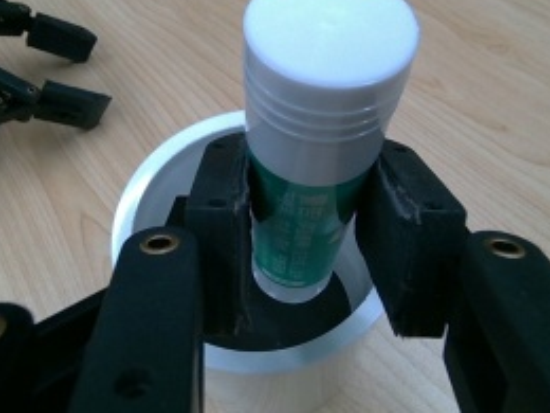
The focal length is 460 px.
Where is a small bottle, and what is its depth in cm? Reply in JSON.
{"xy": [328, 22], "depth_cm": 7.1}
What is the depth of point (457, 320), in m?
0.074
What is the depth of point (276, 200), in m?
0.089
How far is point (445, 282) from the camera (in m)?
0.078
